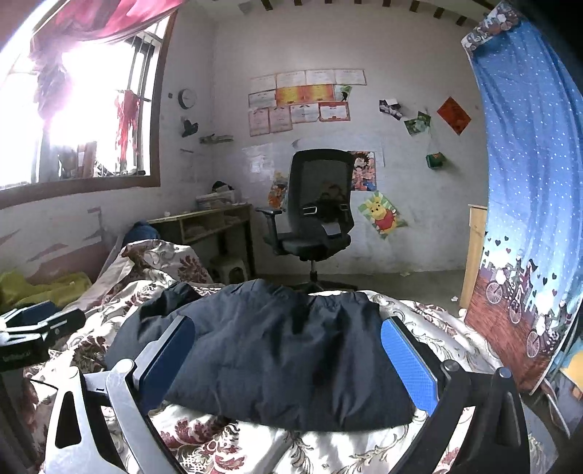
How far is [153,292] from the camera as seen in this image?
65.1 cm

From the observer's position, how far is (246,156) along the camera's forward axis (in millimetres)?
1984

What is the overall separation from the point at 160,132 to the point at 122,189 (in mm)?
570

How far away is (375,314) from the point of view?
1.297 feet

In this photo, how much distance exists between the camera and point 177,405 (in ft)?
0.935

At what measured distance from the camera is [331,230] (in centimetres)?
121.7

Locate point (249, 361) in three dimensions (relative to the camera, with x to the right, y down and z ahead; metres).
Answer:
(-0.053, 0.150, 0.284)

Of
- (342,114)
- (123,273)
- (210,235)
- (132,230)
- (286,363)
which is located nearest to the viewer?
(286,363)

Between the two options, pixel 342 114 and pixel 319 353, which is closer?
pixel 319 353

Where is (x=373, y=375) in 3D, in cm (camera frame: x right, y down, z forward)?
(12.8, 18.0, 27.7)

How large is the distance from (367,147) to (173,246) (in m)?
1.772

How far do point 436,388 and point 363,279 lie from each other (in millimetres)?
1992

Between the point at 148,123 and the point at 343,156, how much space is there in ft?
4.392

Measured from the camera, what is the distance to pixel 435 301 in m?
1.375

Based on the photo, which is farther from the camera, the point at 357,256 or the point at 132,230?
the point at 357,256

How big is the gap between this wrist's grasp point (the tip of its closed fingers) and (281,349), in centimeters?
20.5

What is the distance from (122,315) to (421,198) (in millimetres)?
2279

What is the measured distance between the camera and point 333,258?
2.090 meters

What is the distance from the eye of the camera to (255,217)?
212.9cm

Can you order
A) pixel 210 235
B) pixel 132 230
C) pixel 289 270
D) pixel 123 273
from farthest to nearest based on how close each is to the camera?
pixel 289 270, pixel 210 235, pixel 132 230, pixel 123 273

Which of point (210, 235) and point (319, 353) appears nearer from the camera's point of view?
point (319, 353)

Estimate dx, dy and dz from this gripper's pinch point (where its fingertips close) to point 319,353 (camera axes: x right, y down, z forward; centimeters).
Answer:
(4.7, 11.2, 17.8)

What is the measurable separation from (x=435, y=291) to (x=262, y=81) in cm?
250.3

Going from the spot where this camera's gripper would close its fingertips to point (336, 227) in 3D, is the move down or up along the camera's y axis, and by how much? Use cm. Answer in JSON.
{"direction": "up", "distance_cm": 18.3}

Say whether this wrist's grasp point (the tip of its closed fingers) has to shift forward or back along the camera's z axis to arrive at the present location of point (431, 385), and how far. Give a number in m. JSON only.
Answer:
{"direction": "back", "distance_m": 0.072}

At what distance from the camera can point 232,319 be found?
34.4cm

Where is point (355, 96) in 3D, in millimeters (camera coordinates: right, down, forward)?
(642, -1464, 1643)
